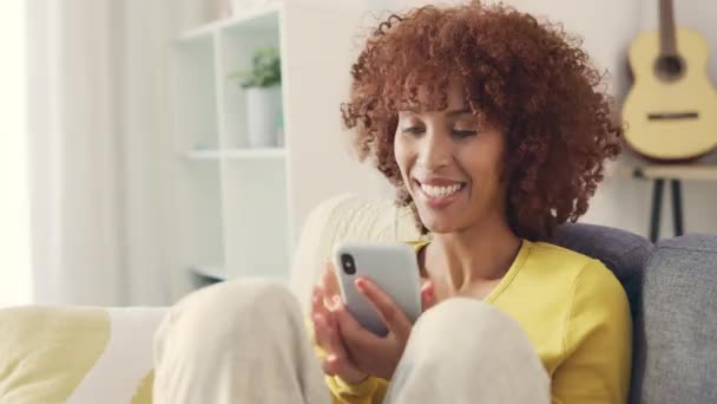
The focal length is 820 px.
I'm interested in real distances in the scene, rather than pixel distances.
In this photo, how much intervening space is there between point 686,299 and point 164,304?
2.04 metres

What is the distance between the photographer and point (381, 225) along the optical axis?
1.40 metres

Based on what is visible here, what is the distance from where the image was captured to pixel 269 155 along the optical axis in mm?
2174

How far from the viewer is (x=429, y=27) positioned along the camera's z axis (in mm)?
1066

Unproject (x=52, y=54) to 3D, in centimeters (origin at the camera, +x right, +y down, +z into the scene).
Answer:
(-88, -42, 238)

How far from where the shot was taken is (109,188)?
250 centimetres

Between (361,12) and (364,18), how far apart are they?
0.22 feet

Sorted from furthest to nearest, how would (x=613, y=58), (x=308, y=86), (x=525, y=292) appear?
(x=613, y=58)
(x=308, y=86)
(x=525, y=292)

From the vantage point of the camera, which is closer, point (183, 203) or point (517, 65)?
point (517, 65)

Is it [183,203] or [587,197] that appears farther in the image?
[183,203]

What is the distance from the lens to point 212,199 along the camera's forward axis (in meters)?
2.75

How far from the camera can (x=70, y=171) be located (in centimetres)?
241

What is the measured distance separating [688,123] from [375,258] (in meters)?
1.64

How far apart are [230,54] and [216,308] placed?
1682 millimetres

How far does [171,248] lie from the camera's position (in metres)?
2.65

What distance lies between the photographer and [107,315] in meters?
1.18

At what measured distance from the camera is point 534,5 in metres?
2.32

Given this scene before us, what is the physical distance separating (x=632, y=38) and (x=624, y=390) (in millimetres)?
1828

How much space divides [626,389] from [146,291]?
1917 millimetres

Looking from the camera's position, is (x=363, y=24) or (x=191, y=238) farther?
(x=191, y=238)

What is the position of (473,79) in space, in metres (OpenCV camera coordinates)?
(0.14, -0.15, 1.02)

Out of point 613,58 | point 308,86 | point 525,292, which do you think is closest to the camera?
point 525,292

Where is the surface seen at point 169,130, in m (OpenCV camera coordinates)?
(-0.60, -0.23, 2.63)
